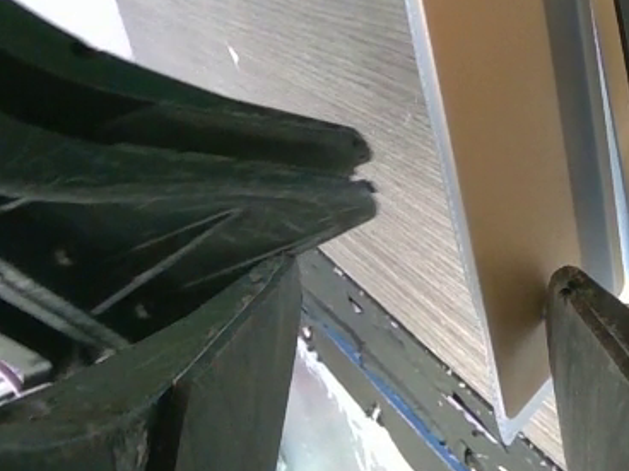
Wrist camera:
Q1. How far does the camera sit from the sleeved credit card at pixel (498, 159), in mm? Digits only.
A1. 126

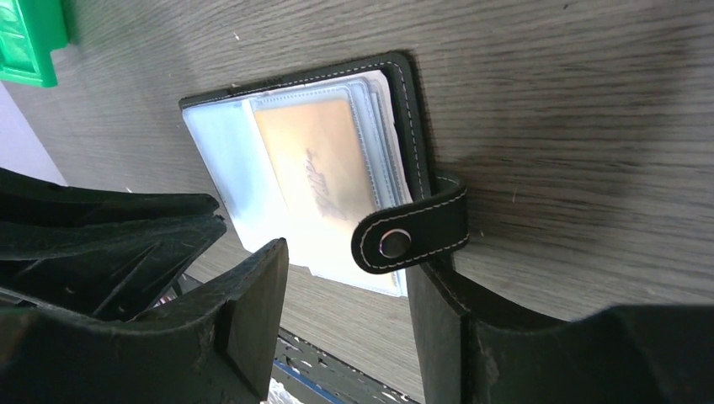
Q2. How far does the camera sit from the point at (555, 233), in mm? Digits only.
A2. 111

